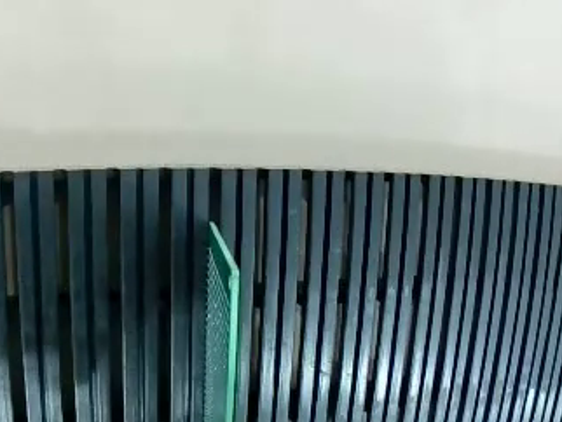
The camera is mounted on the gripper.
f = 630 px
[request] whether pixel (519, 128) is farther from the viewer than pixel (287, 176)
(Y/N)
[reply] Y
[request] At what distance from the camera does pixel (500, 271) appear in cm? No need to be exact. Reply in plain English.
[reply] 25 cm.
[request] Estimate, in the real 3D scene, the distance from pixel (500, 271) to pixel (519, 128). Measure in cm. No need to be exact. Reply in plain English.
[reply] Approximately 7 cm.
